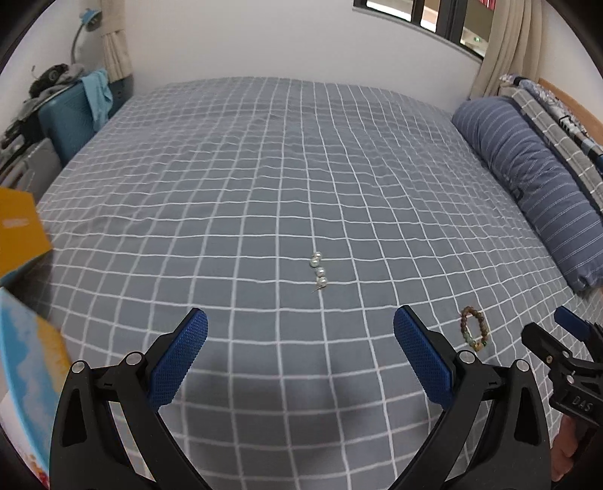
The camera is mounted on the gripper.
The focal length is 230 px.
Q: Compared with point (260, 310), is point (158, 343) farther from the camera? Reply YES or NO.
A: NO
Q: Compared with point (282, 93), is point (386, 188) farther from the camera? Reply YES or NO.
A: NO
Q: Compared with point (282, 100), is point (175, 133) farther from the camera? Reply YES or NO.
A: NO
